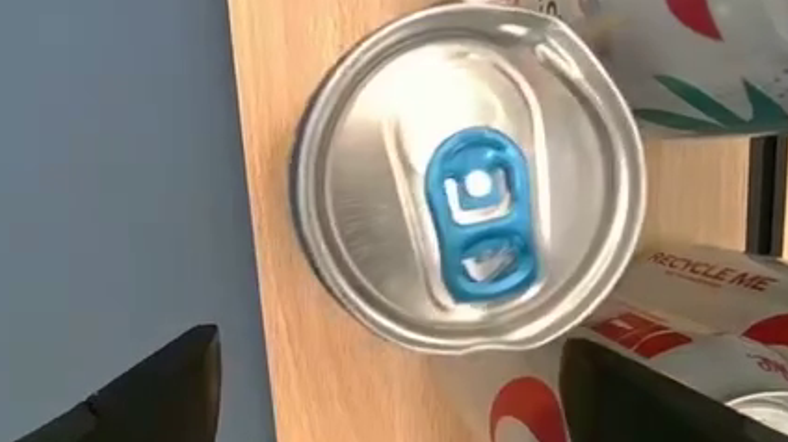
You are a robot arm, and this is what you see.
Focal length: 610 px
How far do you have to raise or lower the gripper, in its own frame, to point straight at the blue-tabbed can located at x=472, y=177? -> Up by 3.2 cm.
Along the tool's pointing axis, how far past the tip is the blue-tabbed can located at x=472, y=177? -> Approx. 1.2 cm.
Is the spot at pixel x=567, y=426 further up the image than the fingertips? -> No.
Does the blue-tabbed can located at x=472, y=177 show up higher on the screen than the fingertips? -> Yes.
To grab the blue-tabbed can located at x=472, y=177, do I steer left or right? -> Right.
